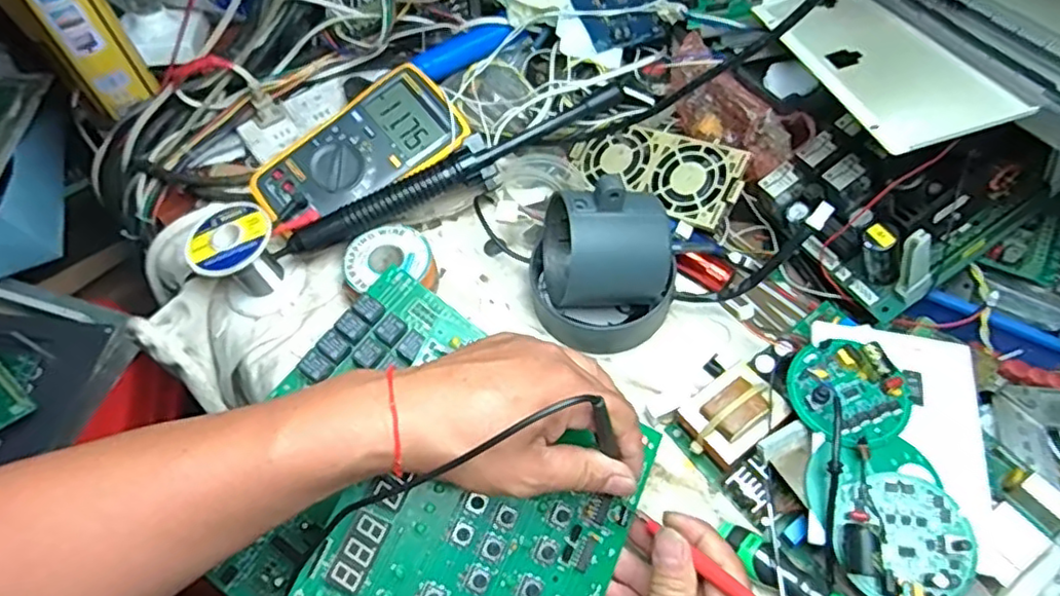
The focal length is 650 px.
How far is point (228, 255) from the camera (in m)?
0.477
